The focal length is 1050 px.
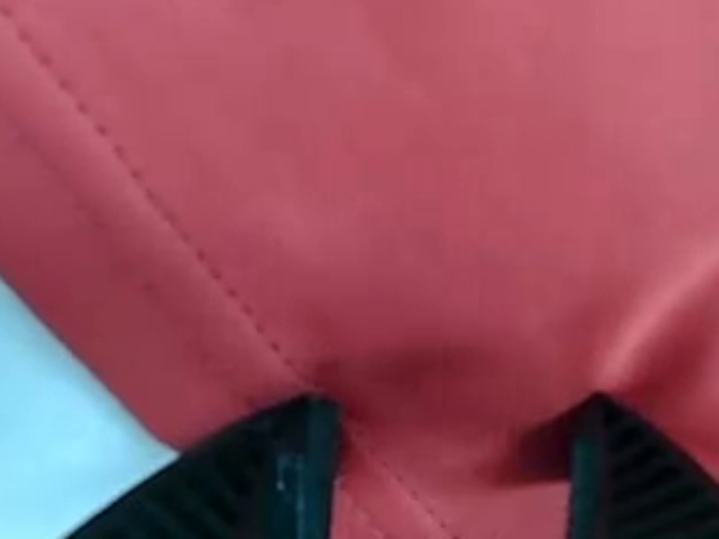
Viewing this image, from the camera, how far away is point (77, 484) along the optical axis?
0.140m

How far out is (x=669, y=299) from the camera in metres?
0.133

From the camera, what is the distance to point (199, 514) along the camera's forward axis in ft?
0.346

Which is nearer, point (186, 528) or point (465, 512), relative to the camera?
point (186, 528)

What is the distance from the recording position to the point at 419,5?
0.382 ft

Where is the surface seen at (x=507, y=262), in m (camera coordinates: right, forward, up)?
(0.018, 0.128, 0.001)

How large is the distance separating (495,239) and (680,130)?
2.5cm

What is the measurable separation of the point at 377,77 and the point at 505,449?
53mm

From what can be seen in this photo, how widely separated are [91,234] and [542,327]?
0.184ft

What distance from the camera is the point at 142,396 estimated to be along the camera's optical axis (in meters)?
0.132

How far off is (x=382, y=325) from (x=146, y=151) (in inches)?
1.40

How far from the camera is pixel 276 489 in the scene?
0.377ft

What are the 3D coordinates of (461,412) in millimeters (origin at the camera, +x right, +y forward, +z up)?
(13, 137, -19)

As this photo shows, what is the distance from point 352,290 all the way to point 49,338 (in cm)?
3.9

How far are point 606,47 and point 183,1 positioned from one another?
1.90 inches

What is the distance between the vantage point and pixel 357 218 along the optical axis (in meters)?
0.125

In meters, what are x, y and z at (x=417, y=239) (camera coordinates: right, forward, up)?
(0.007, 0.126, 0.004)

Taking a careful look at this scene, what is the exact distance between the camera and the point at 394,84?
0.120 m

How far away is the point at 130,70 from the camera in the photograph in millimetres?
117
